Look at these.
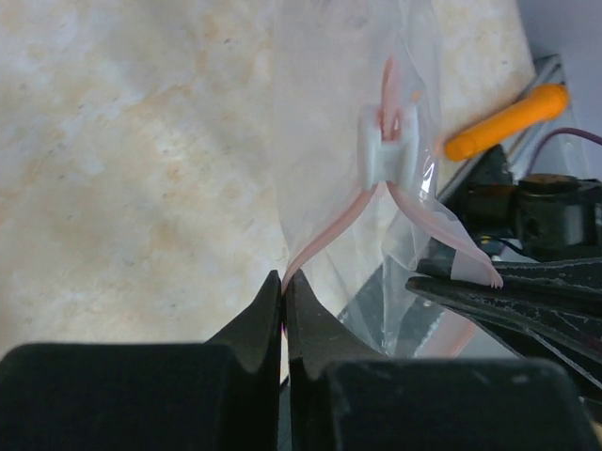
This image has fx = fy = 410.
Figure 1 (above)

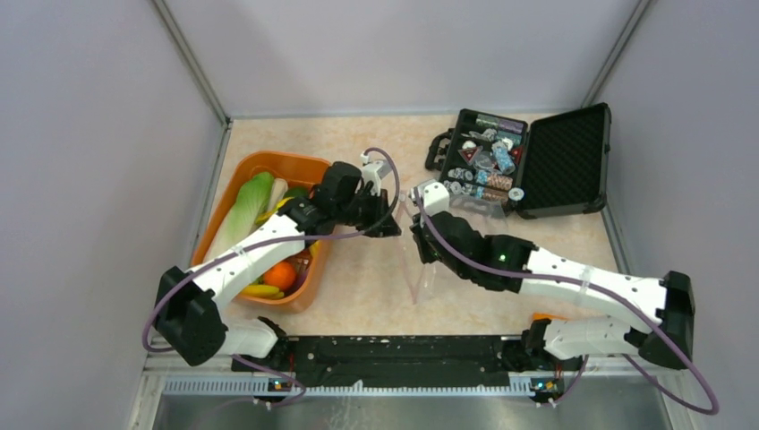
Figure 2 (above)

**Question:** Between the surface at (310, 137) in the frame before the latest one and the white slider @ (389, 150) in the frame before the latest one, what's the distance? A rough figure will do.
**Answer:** 25 centimetres

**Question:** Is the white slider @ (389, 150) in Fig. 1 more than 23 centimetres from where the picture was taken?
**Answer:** No

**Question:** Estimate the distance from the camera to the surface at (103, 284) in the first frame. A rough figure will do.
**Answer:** 27 centimetres

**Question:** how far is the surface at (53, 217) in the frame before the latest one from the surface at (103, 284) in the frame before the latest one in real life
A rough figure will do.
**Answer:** 5 centimetres

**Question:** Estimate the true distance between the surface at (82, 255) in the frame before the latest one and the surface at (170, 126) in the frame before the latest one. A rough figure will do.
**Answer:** 11 centimetres

